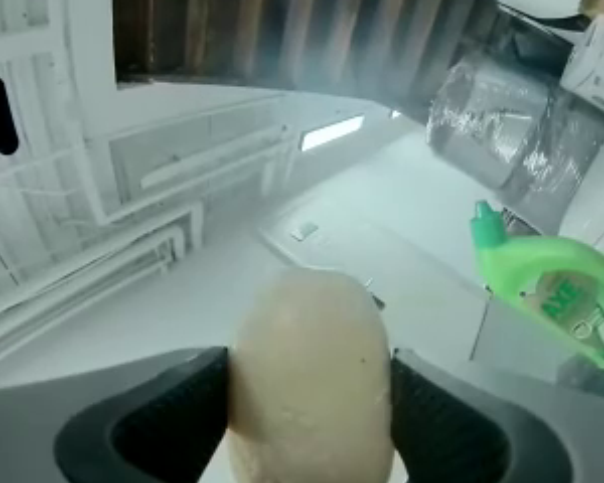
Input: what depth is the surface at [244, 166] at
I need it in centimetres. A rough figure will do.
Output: Approx. 257cm.
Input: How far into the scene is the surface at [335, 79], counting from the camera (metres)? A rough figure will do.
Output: Approx. 1.75m.
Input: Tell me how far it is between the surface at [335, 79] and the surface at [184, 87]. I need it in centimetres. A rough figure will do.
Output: Approx. 94cm.
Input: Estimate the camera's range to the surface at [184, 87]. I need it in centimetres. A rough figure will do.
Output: Approx. 161cm.
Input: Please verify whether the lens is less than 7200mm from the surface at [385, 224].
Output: Yes.
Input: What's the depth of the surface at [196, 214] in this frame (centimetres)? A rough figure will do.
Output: Approx. 221cm.
